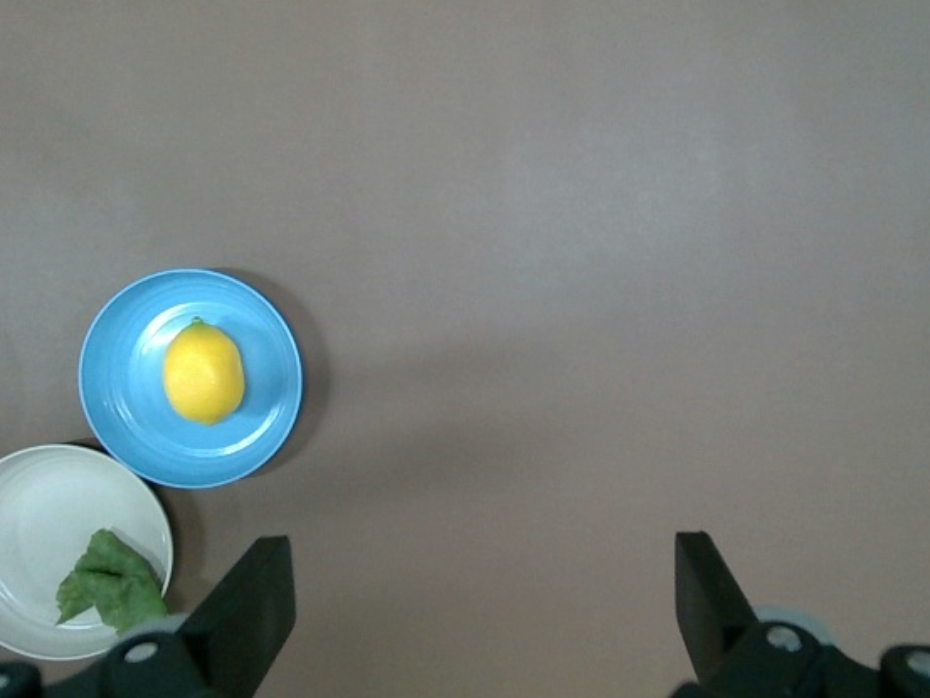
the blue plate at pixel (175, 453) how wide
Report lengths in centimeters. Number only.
19.8
